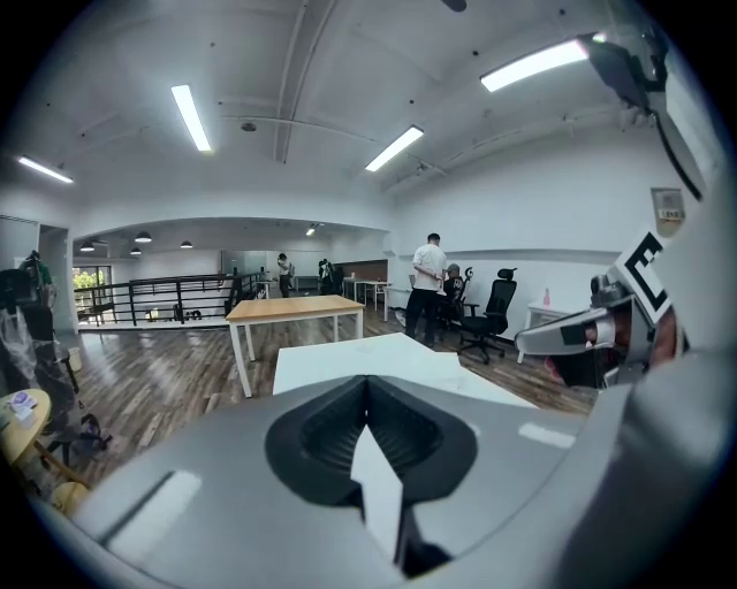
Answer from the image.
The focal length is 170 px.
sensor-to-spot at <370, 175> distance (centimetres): 326
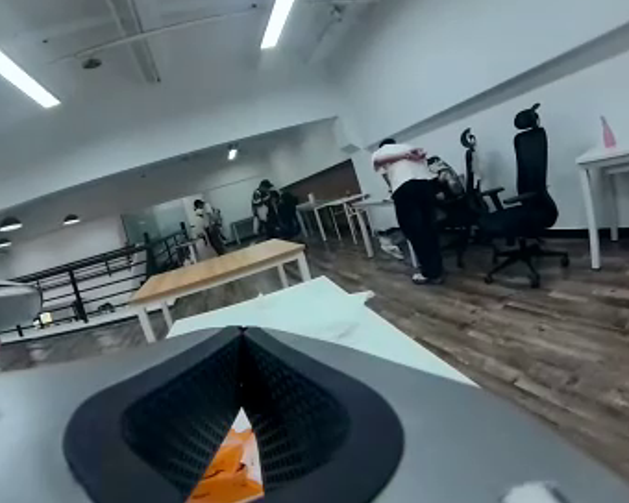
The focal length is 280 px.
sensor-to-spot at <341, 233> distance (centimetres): 522
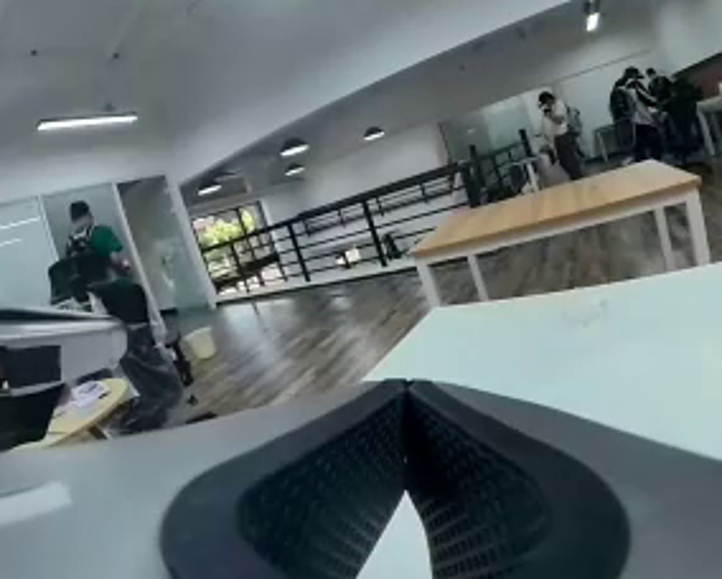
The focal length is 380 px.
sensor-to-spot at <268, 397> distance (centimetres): 240
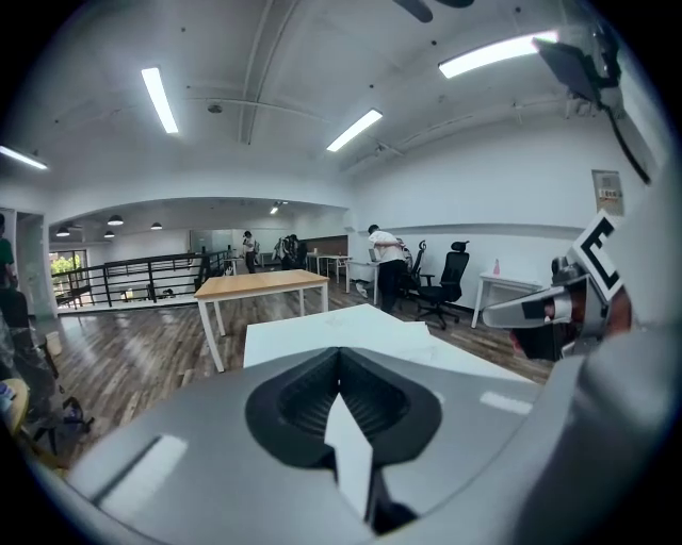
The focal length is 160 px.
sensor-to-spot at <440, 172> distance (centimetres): 207
